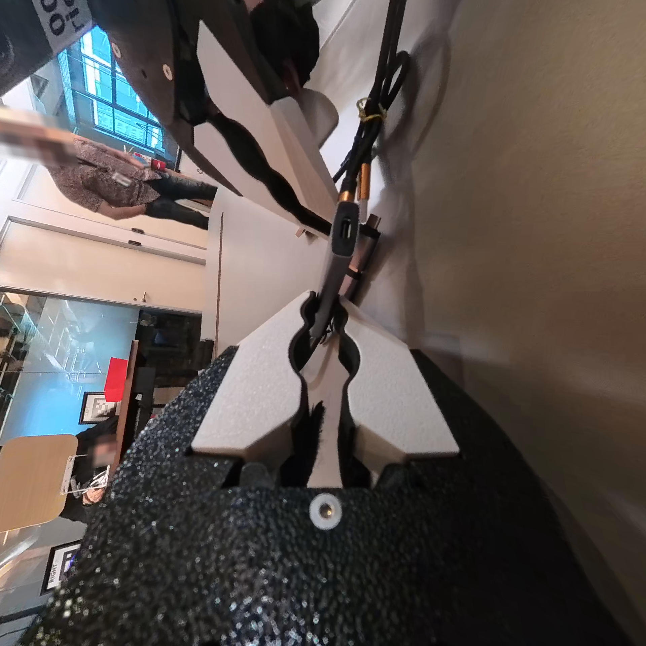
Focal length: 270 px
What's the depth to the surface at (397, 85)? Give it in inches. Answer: 6.5 inches.
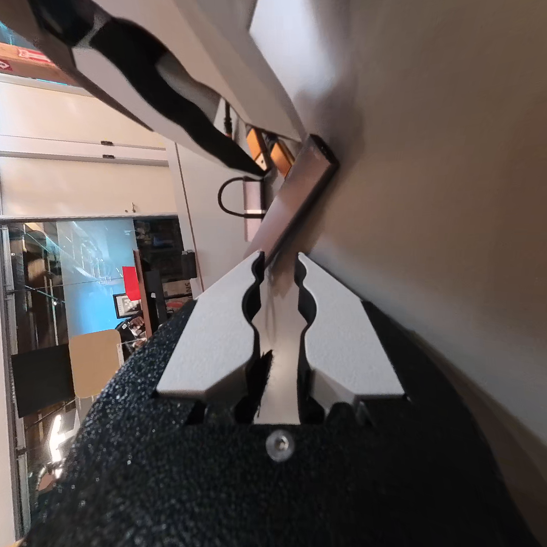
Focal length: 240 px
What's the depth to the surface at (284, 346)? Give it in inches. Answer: 7.5 inches.
